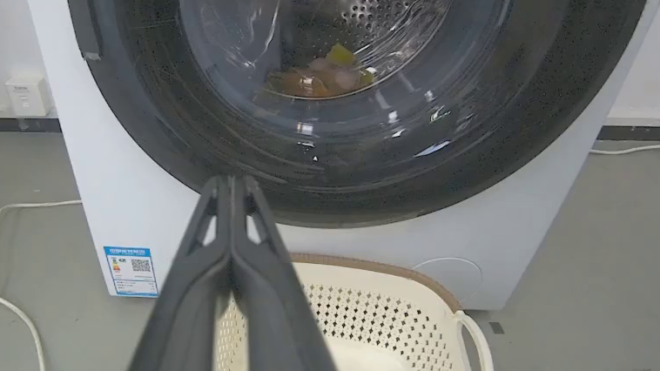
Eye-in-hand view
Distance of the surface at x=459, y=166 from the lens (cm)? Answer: 48.3
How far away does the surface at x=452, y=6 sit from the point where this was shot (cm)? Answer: 44.0
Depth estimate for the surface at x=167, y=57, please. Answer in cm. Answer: 40.0
